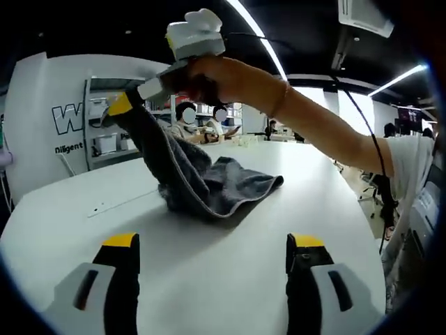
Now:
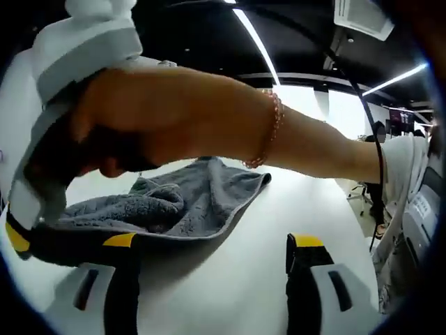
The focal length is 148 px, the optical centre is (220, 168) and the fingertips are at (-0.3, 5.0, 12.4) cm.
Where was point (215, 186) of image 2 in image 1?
[229, 185]
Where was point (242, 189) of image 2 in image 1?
[254, 190]
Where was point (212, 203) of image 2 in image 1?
[222, 197]
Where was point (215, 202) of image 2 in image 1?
[225, 196]
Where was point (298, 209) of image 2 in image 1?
[309, 211]
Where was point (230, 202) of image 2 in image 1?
[238, 196]
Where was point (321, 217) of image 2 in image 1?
[332, 218]
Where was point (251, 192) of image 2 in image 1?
[262, 193]
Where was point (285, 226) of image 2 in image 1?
[296, 227]
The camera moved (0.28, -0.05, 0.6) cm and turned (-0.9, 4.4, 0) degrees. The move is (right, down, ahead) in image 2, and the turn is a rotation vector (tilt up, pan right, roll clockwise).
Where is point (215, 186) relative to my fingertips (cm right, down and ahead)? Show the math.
Match in image 1: (229, 185)
Lens distortion: small
Corrected for the turn = (229, 185) rotated by (0.9, -4.4, 0) degrees = (218, 183)
Parallax in x = 218 − 215 = 3 px, too small to triangulate
Estimated depth ≈ 37.5 cm
Right of the camera ≈ -1.1 cm
Down from the camera ≈ 4.7 cm
Offset = (right, down, depth) − fingertips = (-1.1, 4.7, 37.5) − (-0.3, 5.0, 12.4) = (-0.8, -0.3, 25.1) cm
If I closed now, would that point be between the fingertips? no
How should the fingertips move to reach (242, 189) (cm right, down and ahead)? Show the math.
Match in image 1: (254, 190)
Lens distortion: small
Corrected for the turn = (254, 190) rotated by (0.9, -4.4, 0) degrees = (242, 187)
Parallax in y = 187 − 189 = -2 px, too small to triangulate
Estimated depth ≈ 37.4 cm
Right of the camera ≈ 5.9 cm
Down from the camera ≈ 5.5 cm
Offset = (right, down, depth) − fingertips = (5.9, 5.5, 37.4) − (-0.3, 5.0, 12.4) = (6.2, 0.5, 25.0) cm
If I closed now, would that point be between the fingertips? no
